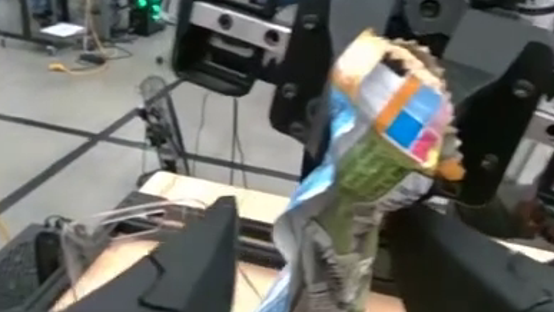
Pixel (244, 274) appears at a camera distance of 24.3 inches.
Along the optical axis, pixel (10, 149) is offset behind pixel (518, 282) by 99.8 inches.
The picture puts pixel (12, 22) at a depth of 182.0 inches.
Seen from the camera, pixel (405, 80) lies at a depth of 3.4 inches.
The distance from pixel (12, 22) to pixel (244, 274) is 199.6 inches.
A straight line from pixel (405, 80) to pixel (354, 115) would be 0.5 inches long.
